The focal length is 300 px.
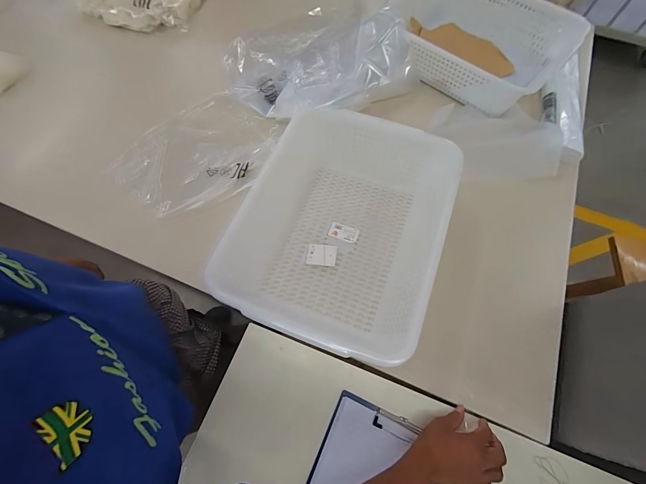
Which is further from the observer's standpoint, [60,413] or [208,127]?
[208,127]

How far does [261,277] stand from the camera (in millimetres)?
598

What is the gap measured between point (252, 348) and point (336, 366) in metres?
0.156

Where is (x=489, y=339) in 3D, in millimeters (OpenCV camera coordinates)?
(333, 195, 603)

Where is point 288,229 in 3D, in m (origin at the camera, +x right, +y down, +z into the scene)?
(-0.074, -0.027, 0.633)

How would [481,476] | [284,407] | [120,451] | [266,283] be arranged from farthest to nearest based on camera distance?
[266,283] → [284,407] → [481,476] → [120,451]

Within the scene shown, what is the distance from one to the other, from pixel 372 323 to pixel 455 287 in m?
0.244

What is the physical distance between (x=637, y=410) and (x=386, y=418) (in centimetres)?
32.7

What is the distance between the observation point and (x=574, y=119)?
0.698 metres

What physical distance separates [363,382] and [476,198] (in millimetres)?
499

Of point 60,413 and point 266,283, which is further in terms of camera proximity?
point 266,283

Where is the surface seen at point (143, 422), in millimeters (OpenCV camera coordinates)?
(-156, 157, 261)

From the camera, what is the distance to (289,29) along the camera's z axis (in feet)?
3.001

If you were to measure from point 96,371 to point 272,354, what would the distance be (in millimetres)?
333

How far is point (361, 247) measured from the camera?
0.616 metres

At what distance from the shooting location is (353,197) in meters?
0.674

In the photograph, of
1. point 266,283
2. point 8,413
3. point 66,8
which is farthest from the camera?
point 66,8

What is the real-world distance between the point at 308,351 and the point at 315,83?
612 millimetres

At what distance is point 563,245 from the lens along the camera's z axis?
632mm

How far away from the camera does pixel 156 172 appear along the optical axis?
72.3 centimetres

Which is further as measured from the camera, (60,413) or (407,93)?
(407,93)

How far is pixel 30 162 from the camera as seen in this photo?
1.022 meters

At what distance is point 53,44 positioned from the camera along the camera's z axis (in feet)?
3.056
